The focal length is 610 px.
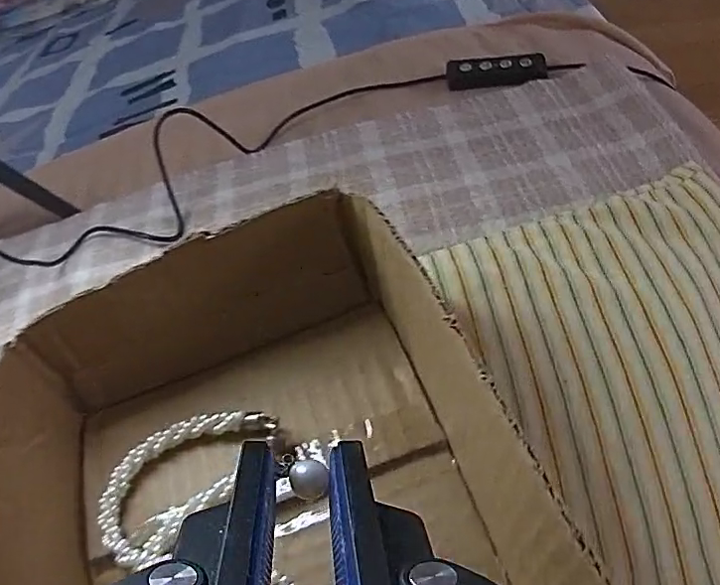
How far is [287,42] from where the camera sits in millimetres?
555

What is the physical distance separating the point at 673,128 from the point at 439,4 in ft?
1.010

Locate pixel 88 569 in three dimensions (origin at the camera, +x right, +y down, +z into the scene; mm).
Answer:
(-108, 113, 212)

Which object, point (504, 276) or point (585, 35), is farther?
point (585, 35)

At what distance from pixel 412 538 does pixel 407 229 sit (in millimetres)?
232

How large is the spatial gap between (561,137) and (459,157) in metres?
0.062

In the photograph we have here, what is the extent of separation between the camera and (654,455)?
7.77 inches

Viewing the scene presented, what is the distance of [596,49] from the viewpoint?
388 mm

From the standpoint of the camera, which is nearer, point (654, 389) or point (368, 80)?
point (654, 389)

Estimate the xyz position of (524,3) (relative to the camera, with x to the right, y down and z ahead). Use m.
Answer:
(0.154, -0.261, 0.500)

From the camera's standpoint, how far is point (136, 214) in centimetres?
38.5

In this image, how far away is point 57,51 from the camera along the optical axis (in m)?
0.783

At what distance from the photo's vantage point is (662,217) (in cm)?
26.5

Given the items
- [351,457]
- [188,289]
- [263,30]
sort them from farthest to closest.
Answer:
[263,30], [188,289], [351,457]

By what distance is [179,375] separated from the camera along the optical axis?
0.267 metres

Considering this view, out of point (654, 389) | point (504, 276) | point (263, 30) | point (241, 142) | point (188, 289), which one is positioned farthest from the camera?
point (263, 30)

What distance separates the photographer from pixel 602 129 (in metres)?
0.327

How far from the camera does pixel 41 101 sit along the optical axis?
640 millimetres

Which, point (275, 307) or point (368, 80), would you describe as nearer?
point (275, 307)

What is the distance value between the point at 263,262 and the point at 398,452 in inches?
3.68

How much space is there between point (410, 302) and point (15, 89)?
748 mm

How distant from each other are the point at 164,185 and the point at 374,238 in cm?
22.3

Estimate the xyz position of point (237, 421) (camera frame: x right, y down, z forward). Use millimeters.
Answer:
(-48, 52, 237)
